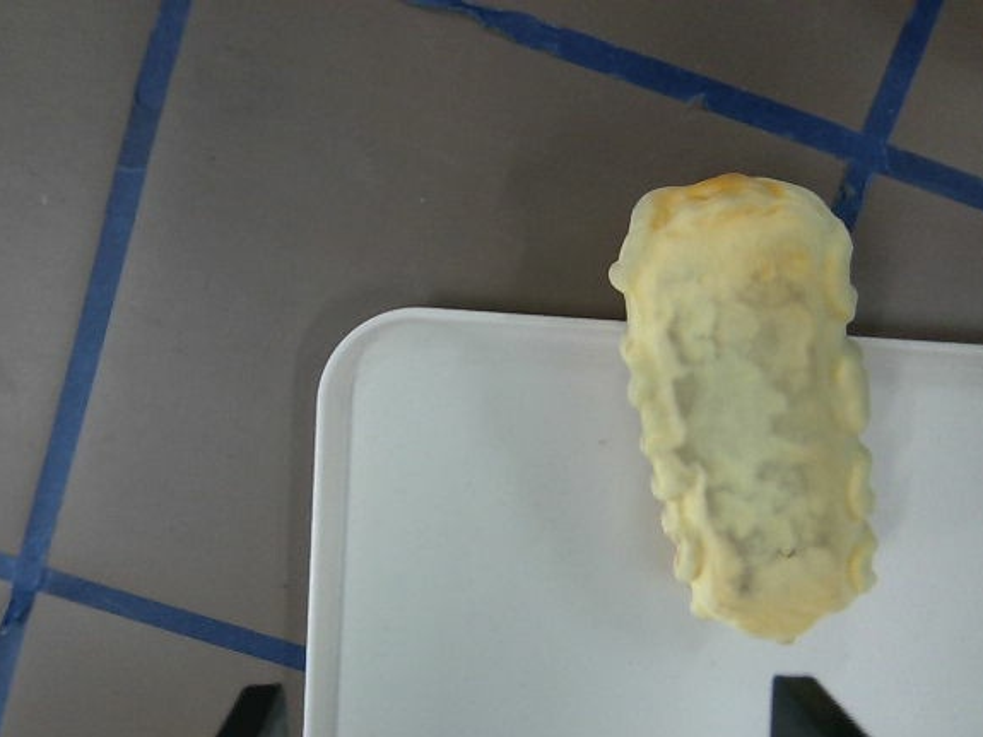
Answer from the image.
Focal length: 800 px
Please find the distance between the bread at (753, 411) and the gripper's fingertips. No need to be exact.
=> approx. 12 cm
